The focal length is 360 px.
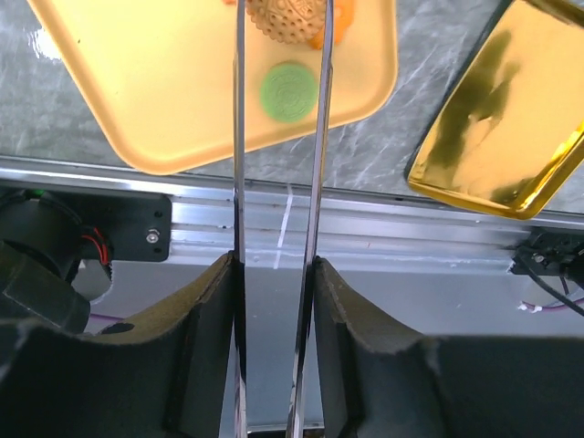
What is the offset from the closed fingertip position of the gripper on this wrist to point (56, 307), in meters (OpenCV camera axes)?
(-0.131, 0.033, 0.057)

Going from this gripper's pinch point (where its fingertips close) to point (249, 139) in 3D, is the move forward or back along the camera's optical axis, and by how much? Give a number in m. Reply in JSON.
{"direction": "forward", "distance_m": 0.139}

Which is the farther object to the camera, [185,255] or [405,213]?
[405,213]

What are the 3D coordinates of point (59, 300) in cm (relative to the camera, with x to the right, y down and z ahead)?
(-13.8, 4.7, 21.1)

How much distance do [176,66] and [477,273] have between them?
0.41 metres

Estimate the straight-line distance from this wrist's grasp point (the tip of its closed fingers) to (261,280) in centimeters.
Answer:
24.0

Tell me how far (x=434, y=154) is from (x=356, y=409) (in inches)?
12.34

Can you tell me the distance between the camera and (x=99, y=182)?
290 mm

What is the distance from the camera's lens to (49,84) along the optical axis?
24.3 cm

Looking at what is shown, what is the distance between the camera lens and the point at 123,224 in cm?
30.8

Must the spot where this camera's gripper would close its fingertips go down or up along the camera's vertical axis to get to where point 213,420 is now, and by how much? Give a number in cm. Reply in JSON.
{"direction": "down", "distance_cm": 3.8}

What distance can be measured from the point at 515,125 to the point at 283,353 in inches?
14.47

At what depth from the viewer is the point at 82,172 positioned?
0.931 ft

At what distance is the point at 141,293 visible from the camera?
363 millimetres

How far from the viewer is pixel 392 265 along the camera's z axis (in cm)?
41.2

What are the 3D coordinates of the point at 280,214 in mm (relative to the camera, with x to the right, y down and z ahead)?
(-10, -6, 341)

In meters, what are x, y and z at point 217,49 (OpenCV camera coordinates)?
(-0.051, -0.119, 0.246)

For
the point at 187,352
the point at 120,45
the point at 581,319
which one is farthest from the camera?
the point at 581,319

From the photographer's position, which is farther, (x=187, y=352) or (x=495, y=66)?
(x=495, y=66)

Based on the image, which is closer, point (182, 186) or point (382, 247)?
point (182, 186)

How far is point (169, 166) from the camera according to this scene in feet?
0.93

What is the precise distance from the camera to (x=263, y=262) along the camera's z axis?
370mm

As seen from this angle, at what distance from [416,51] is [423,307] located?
0.32 meters

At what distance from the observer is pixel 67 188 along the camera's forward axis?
0.936 ft

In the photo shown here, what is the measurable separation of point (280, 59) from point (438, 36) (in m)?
0.12

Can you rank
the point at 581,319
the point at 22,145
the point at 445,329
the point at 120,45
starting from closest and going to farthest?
1. the point at 120,45
2. the point at 22,145
3. the point at 445,329
4. the point at 581,319

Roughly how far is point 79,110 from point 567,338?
30.0cm
